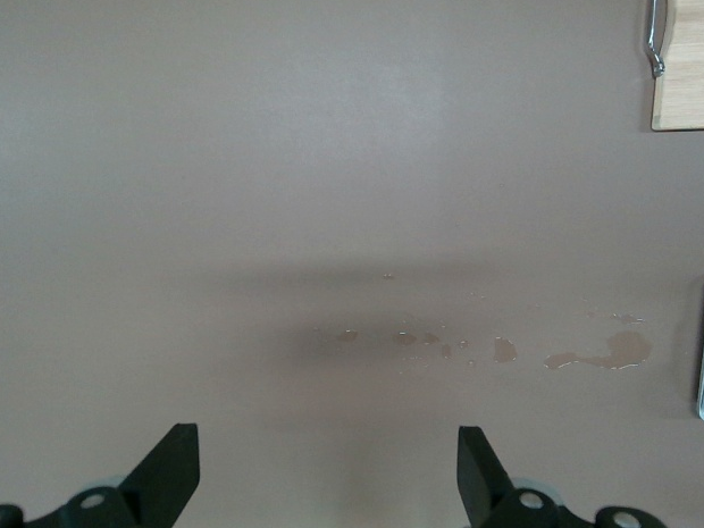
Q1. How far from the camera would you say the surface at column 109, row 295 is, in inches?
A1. Somewhere near 22.7 inches.

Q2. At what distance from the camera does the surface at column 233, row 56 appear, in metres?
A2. Close to 0.516 metres.

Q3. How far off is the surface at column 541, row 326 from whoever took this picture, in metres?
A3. Looks like 0.572 metres.

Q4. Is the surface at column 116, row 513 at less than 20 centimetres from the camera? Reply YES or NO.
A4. YES

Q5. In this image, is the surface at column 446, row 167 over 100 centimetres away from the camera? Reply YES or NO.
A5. NO

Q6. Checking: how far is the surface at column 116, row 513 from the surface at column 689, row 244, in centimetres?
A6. Estimated: 66.2 centimetres.

